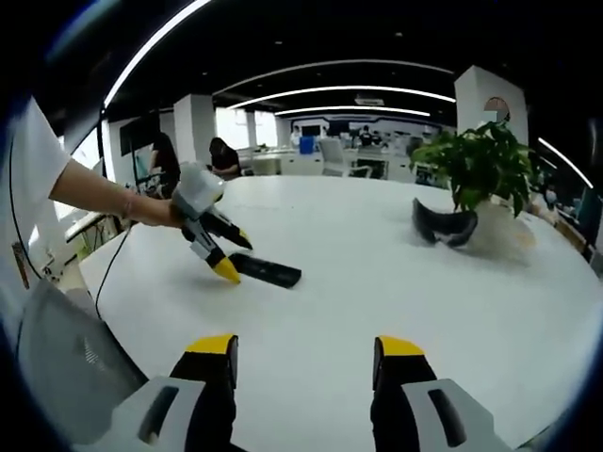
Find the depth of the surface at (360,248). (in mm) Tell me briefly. The camera is separated from the surface at (360,248) by 392 mm.
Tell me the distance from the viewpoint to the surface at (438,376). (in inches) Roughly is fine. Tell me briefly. The surface at (438,376) sits 6 in from the camera.
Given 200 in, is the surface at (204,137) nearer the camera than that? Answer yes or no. yes
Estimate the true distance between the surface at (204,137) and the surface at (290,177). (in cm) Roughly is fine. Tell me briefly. Straight-line distance, the surface at (204,137) to the surface at (290,177): 292 cm.
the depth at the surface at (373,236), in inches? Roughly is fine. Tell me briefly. The z-distance from the camera to the surface at (373,236) is 17 in.
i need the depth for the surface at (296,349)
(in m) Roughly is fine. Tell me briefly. The distance from the camera to the surface at (296,349) is 0.20 m.
